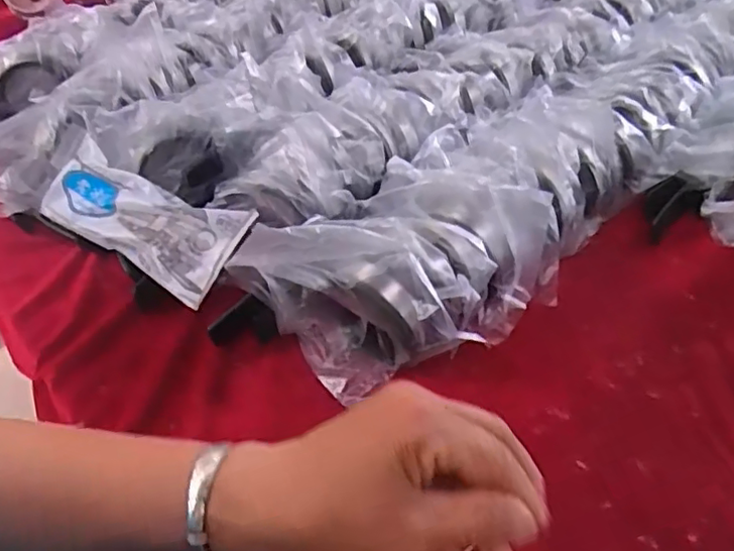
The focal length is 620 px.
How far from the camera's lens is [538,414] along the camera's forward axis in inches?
14.66

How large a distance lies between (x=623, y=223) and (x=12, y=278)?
1.565ft

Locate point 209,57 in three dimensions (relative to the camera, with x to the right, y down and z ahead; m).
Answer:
(-0.161, -0.222, 0.627)

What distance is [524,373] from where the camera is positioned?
1.286ft

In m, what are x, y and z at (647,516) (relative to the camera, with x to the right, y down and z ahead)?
(0.149, 0.127, 0.329)

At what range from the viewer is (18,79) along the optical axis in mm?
587

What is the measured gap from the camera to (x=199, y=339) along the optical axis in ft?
1.32

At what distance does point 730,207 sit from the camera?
0.47 meters

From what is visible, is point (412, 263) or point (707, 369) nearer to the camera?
point (412, 263)

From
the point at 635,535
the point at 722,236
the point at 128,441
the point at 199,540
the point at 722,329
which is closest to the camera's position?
the point at 199,540

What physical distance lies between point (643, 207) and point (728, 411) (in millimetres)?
191

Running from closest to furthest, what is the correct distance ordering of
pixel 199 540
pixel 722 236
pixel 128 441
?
pixel 199 540
pixel 128 441
pixel 722 236

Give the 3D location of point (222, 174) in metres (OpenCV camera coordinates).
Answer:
(-0.120, -0.084, 0.509)

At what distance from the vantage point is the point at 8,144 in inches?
20.23

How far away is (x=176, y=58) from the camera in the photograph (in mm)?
603

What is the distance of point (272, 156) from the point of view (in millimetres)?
454

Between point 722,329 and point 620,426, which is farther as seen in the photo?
point 722,329

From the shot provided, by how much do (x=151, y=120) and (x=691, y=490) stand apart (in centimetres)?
43.5

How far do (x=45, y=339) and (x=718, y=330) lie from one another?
460 millimetres

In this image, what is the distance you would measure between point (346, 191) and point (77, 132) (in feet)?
0.72

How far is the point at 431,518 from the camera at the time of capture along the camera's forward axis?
0.24 metres

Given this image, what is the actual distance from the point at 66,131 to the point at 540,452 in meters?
0.43
